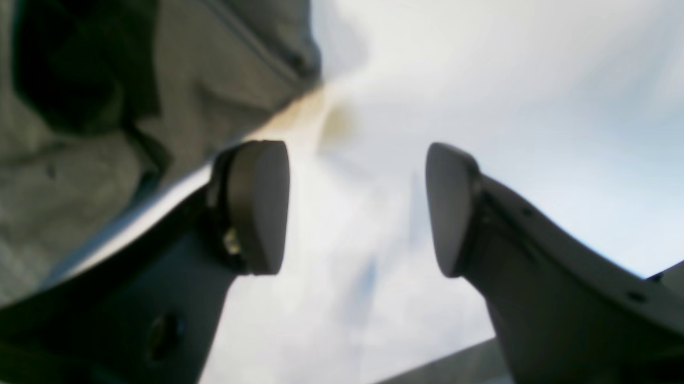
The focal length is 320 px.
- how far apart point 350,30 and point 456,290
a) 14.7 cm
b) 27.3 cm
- a)
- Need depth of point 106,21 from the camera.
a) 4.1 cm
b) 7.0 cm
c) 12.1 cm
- c)
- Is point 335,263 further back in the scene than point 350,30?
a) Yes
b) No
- a)
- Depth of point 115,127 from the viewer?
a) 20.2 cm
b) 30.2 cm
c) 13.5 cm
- c)
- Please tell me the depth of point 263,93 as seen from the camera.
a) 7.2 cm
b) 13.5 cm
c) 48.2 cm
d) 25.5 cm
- b)
